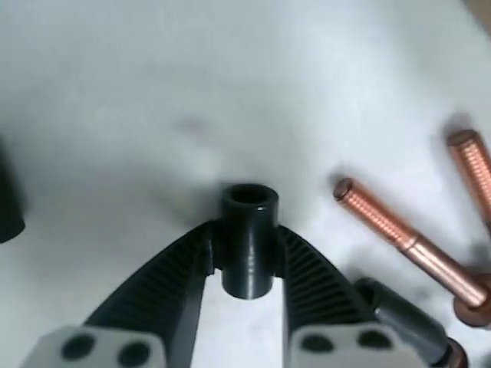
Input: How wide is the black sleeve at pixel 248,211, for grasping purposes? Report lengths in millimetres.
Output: Roughly 17 mm
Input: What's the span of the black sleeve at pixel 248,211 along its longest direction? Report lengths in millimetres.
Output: Roughly 41 mm
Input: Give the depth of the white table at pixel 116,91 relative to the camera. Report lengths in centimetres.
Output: Roughly 9.8 cm
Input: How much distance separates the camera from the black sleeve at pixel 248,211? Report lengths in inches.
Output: Roughly 4.4 in
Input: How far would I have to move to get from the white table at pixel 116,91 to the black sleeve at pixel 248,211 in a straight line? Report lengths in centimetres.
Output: Roughly 5.3 cm
